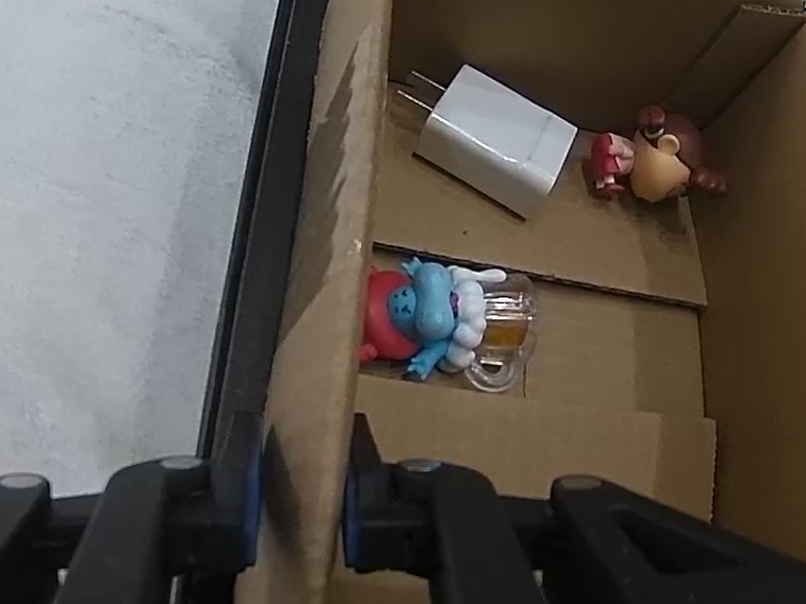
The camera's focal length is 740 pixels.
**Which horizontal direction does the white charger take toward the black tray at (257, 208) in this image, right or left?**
left

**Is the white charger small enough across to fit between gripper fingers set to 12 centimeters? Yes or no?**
yes

